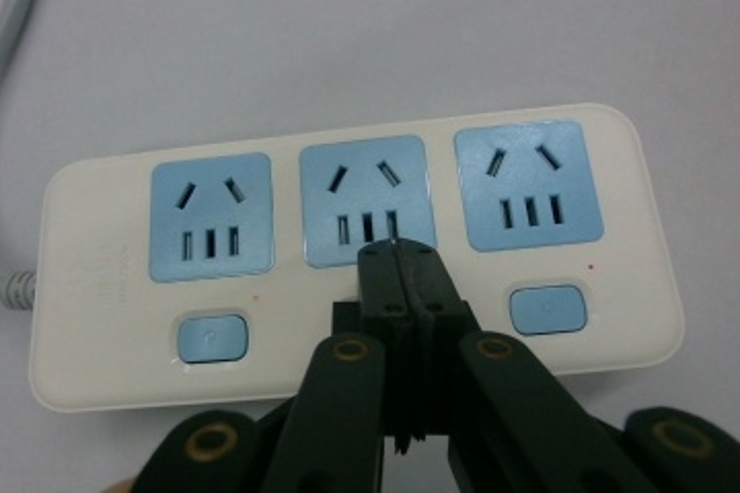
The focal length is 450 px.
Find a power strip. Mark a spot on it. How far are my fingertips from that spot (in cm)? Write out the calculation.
Where the fingertips would meet: at (398, 272), depth ≈ 11.2 cm
Power strip: at (204, 237), depth ≈ 11.8 cm
Ahead = object depth - fingertip depth = 11.8 - 11.2 = 0.6 cm
Right of the fingertips ≈ -5.1 cm
Down from the fingertips ≈ -0.9 cm
Distance = sqrt(ahead^2 + right^2 + down^2) = sqrt(0.6^2 + (-5.1)^2 + (-0.9)^2) = 5.2 cm
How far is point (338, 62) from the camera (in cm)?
16.1
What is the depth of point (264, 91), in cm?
16.0
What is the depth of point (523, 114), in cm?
12.0
